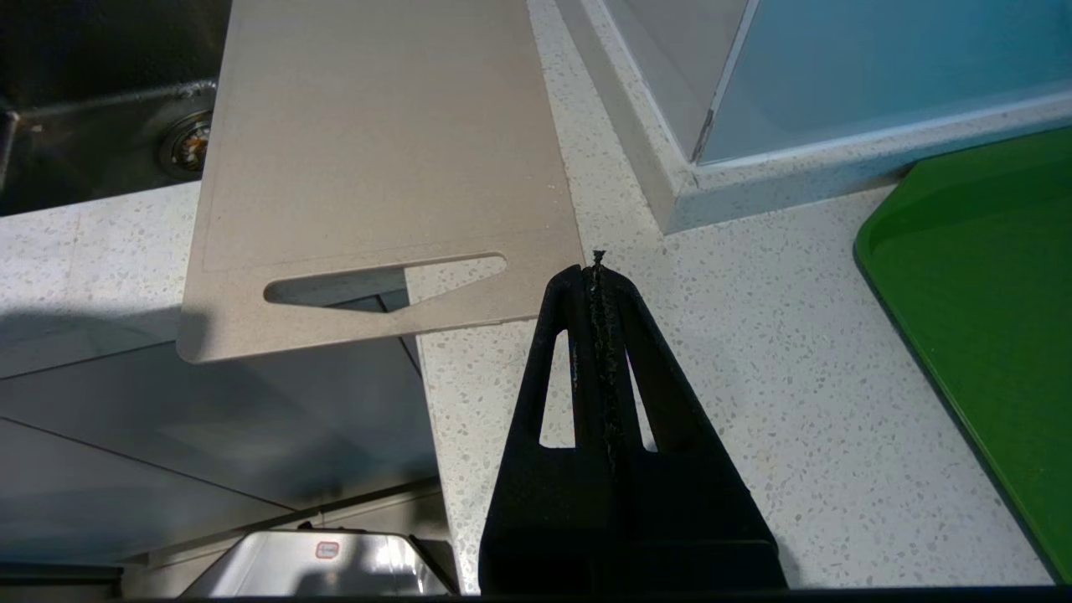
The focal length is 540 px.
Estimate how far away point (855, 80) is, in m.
0.29
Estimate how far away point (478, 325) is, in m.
0.32
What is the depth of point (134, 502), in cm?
66.5
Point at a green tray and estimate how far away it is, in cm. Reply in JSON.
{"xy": [966, 237], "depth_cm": 34.8}
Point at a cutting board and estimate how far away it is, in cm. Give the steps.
Position in the image: (385, 164)
Opposite edges: (202, 183), (555, 136)
Size in the image = sqrt((555 - 202)^2 + (183 - 136)^2) = 356 px
Real size: about 24.4 cm
Distance from the camera = focal length * real size / size in the image = 540 * 24.4 / 356 = 37.0 cm
